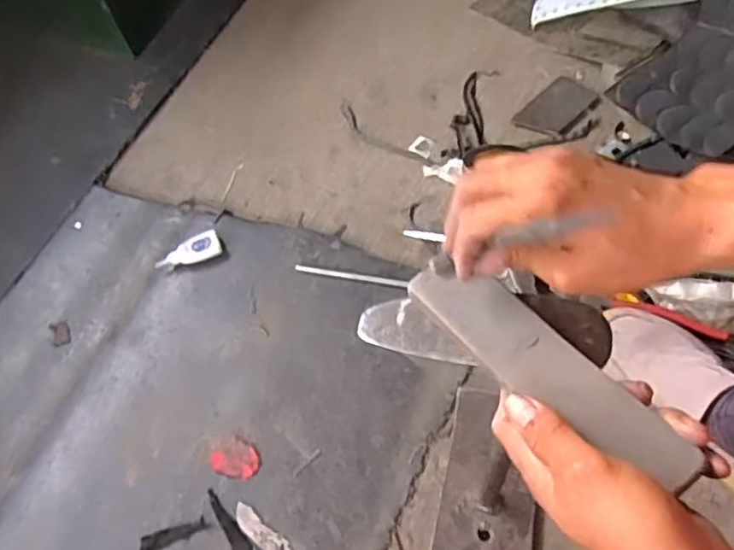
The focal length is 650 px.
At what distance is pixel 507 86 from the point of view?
100.2 centimetres

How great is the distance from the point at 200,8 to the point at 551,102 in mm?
590

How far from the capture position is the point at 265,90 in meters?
1.038

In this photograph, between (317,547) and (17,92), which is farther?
(17,92)

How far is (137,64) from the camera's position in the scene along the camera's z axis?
1.050m

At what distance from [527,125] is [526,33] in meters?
0.190

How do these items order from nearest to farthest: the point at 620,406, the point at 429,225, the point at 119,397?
1. the point at 620,406
2. the point at 119,397
3. the point at 429,225

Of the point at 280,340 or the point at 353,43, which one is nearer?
the point at 280,340

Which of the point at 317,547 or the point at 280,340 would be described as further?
the point at 280,340

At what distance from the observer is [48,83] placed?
1011mm

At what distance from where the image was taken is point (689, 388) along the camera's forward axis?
2.147ft

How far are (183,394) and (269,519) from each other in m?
0.184

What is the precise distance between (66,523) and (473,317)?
54.8cm

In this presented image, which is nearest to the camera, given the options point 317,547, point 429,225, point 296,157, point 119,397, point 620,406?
point 620,406

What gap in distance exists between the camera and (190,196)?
0.944 metres

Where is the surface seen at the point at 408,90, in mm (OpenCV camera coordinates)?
(64, -290, 1022)

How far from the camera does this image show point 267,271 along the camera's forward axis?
860 millimetres

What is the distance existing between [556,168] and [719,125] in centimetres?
59.5

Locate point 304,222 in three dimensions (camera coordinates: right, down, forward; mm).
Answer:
(-88, -74, 921)

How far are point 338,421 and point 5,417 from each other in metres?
0.403

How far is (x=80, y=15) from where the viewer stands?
998mm

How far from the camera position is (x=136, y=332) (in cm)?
83.1

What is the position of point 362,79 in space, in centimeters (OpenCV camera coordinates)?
(-0.7, -30.8, 103.1)
